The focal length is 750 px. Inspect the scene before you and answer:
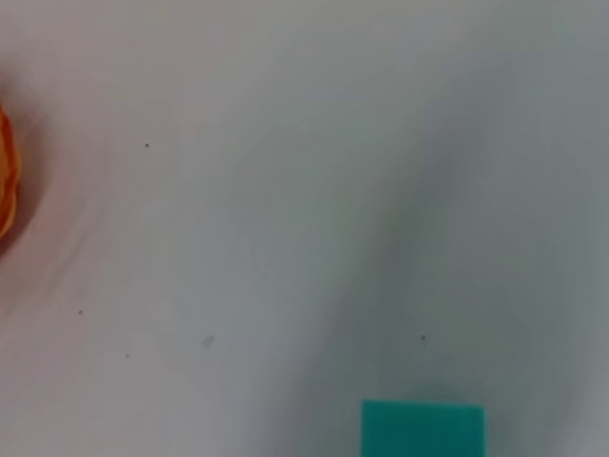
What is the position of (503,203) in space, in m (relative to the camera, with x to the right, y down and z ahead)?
(0.083, -0.010, 0.318)

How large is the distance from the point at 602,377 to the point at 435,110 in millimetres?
128

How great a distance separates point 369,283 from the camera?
31.7 cm

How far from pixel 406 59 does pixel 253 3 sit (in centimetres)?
7.3

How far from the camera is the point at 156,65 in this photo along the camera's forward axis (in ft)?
1.096

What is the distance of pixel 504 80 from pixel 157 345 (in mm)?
186

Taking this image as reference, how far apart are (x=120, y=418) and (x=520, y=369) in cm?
16.6

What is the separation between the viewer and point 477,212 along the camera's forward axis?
1.042ft

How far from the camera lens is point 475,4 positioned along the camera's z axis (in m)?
0.330

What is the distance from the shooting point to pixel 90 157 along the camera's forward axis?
330 mm

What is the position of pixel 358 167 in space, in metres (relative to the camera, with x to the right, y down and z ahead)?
(0.023, -0.026, 0.323)

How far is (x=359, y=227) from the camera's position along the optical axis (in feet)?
1.049

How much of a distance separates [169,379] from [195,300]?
0.113ft

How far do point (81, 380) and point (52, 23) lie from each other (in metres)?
0.161

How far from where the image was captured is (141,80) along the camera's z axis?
1.095 ft

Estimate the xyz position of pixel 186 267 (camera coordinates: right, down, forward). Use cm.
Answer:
(-5.1, 1.7, 32.2)

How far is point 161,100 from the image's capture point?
0.332 m

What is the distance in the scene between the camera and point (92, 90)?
1.097 ft
